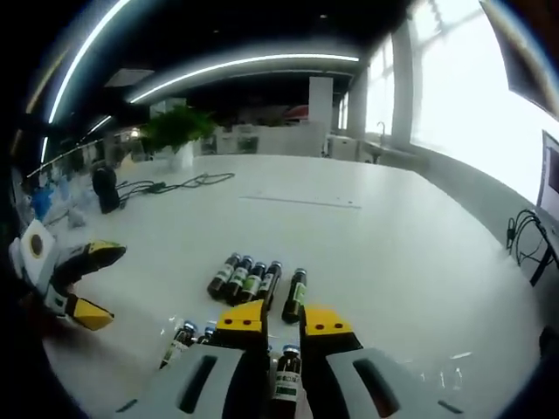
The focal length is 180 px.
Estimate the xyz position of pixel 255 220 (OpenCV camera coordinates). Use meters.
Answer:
(-0.064, 0.010, 0.348)

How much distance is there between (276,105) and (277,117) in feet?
1.076

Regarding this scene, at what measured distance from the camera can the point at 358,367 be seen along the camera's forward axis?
1.88 inches

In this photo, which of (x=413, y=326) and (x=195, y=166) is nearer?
(x=413, y=326)

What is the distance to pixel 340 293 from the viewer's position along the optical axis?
20.0 cm

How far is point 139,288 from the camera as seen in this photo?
0.576 ft

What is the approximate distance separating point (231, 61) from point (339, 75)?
2.610 m

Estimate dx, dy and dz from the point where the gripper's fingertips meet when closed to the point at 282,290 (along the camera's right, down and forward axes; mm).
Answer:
(-19, 33, 78)

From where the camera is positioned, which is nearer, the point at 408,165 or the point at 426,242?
the point at 426,242

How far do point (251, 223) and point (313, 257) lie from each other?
0.135 meters

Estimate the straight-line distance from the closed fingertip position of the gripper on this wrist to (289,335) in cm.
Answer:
6.8

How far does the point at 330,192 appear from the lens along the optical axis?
482mm

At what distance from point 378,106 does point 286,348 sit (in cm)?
333.5

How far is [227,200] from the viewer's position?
0.427m

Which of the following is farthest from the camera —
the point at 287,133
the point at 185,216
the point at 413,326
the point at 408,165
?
the point at 408,165

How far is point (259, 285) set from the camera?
0.192m

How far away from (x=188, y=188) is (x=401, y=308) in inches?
23.03

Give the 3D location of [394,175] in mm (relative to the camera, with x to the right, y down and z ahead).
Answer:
(455, -171, 697)

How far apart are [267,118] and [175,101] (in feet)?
9.057

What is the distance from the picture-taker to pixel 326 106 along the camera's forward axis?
3945 millimetres

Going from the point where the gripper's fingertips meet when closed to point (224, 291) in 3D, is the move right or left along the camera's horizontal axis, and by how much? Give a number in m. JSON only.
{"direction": "left", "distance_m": 0.082}

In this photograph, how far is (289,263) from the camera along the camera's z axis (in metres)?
0.248

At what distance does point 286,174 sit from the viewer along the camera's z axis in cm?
62.9

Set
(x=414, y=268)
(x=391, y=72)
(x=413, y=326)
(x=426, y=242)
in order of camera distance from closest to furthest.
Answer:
(x=413, y=326), (x=414, y=268), (x=426, y=242), (x=391, y=72)

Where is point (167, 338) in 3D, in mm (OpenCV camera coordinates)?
(-127, 128, 129)

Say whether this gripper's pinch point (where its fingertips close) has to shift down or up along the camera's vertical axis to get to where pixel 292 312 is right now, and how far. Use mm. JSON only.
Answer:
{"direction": "down", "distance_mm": 40}
